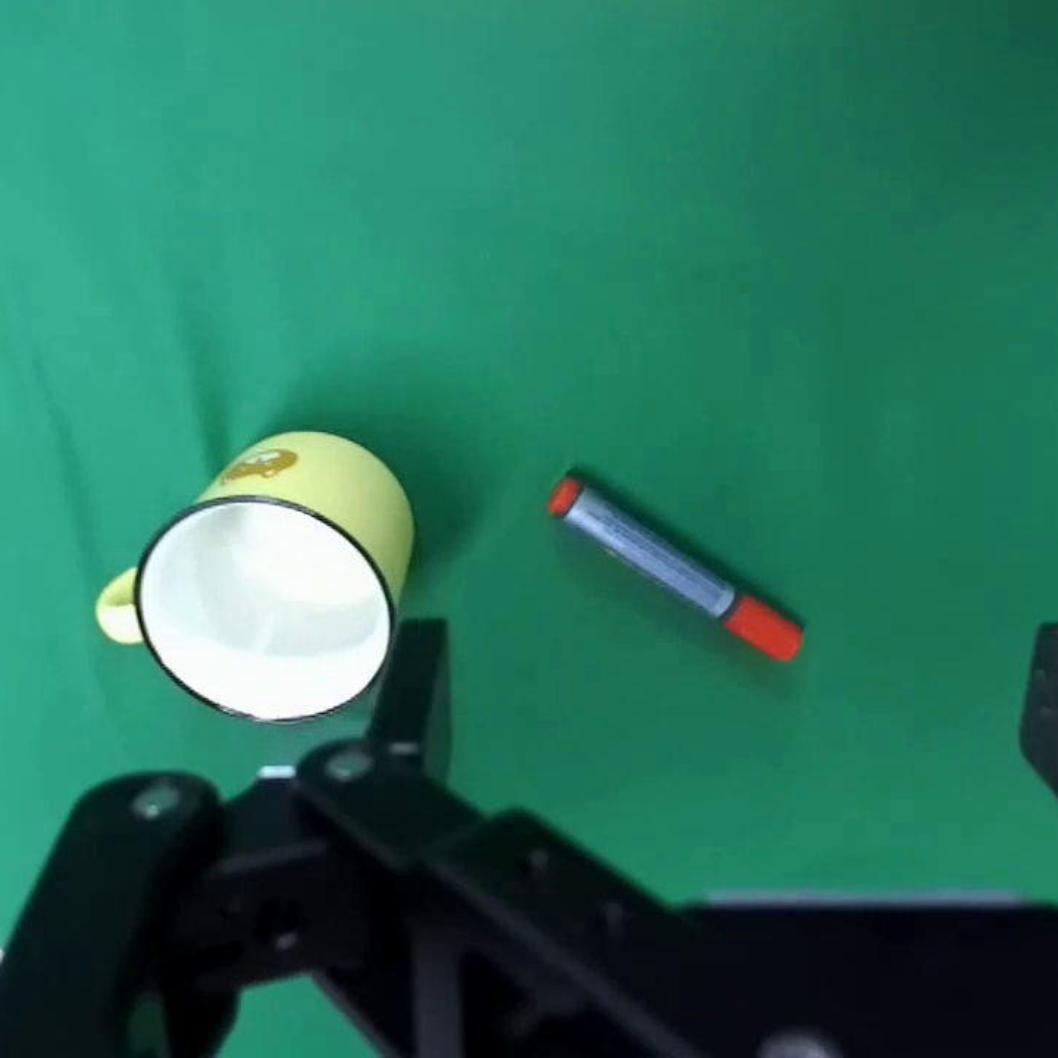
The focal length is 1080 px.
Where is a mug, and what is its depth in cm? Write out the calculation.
Location: (354, 492)
Opposite edges: (187, 690), (392, 473)
Size in pixels = √((392 - 187)² + (690 - 473)²) = 299 px
True size ≈ 11.6 cm
Distance from the camera = focal length × true size / size in pixels = 1080 × 11.6 / 299 = 41.9 cm
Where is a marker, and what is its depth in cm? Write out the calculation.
Location: (645, 553)
Opposite edges: (556, 488), (798, 649)
Size in pixels = √((798 - 556)² + (649 - 488)²) = 291 px
True size ≈ 13.0 cm
Distance from the camera = focal length × true size / size in pixels = 1080 × 13.0 / 291 = 48.2 cm
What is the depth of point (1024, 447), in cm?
44.1
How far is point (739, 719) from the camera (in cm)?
50.5
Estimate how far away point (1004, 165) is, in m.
0.393
